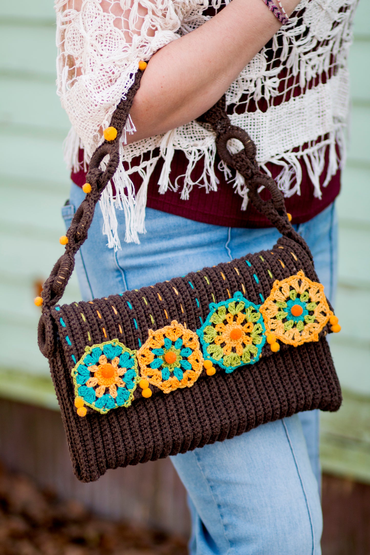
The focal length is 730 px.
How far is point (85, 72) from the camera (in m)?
0.83
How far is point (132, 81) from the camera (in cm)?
81.7
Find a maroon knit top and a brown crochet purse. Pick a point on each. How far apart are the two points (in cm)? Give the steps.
Maroon knit top: at (226, 195), depth ≈ 92.6 cm
Brown crochet purse: at (188, 337), depth ≈ 85.9 cm
Difference across the image ≈ 18.0 cm
Depth difference = 92.6 - 85.9 = 6.7 cm
Distance = √(difference across the image² + depth difference²) = √(18.0² + 6.7²) = 19.2 cm
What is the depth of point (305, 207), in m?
0.98
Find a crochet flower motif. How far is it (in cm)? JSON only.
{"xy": [233, 333], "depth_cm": 86.9}
